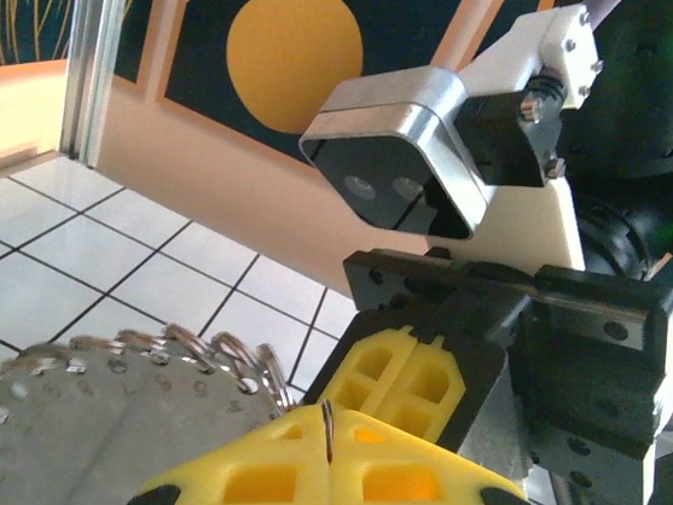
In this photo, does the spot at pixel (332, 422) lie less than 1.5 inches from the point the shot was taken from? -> no
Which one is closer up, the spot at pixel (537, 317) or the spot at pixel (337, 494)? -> the spot at pixel (337, 494)
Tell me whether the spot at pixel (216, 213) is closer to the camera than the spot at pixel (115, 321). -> no
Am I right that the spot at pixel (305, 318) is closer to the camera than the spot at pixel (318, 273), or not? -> yes
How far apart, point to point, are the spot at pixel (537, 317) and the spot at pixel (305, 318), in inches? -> 17.3 inches
